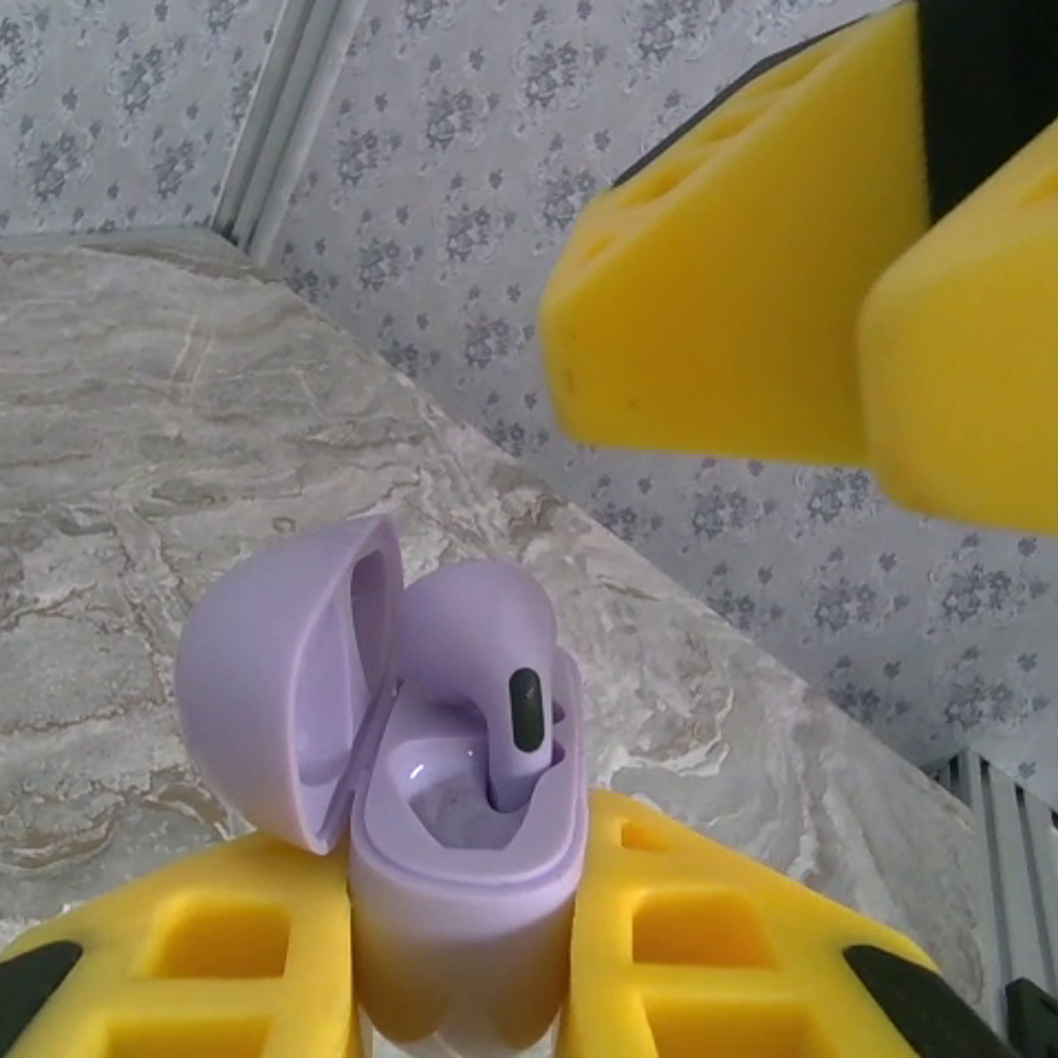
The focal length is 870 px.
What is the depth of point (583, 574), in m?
0.573
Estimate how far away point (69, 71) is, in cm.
54.6
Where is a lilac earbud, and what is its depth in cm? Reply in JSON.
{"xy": [474, 640], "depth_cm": 8.4}
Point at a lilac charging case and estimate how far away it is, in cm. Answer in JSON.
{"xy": [305, 726], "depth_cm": 7.1}
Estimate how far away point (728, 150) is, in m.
0.090
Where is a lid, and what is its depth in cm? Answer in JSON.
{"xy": [289, 640], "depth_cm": 6.9}
